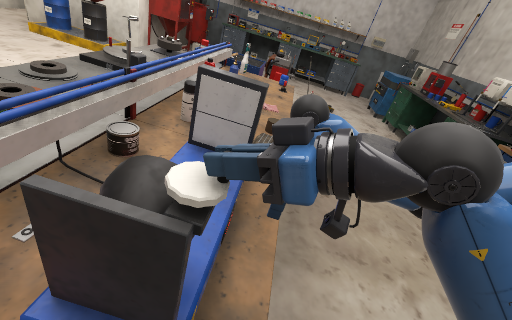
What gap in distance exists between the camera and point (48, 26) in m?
4.768

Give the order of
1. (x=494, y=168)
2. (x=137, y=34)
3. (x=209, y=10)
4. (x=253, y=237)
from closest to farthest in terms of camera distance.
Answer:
(x=494, y=168), (x=253, y=237), (x=137, y=34), (x=209, y=10)

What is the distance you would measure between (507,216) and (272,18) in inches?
317.37

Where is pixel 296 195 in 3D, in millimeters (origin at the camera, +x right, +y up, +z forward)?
(37, -32, 226)

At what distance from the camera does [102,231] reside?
0.297 metres

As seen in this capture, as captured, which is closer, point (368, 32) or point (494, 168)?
point (494, 168)

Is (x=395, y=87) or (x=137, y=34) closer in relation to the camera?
(x=137, y=34)

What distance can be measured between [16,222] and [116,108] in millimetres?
477

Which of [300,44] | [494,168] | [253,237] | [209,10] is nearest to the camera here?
[494,168]

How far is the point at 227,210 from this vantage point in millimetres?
656

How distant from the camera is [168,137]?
3.485 feet

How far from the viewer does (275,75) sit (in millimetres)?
3484

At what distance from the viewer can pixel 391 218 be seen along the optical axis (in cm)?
259.1

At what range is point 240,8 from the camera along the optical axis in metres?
7.142

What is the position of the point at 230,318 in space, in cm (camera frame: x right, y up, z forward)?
(-5.3, -33.0, 52.1)

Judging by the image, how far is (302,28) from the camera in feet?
23.404

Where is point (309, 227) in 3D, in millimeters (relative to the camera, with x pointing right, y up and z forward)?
(461, -582, 2157)

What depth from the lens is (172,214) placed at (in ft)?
0.974

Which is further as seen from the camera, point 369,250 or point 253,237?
point 369,250

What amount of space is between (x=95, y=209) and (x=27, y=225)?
1.532ft

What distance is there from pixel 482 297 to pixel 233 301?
0.465m

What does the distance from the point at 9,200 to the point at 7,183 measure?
0.072 meters

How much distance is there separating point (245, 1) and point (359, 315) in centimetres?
776.7
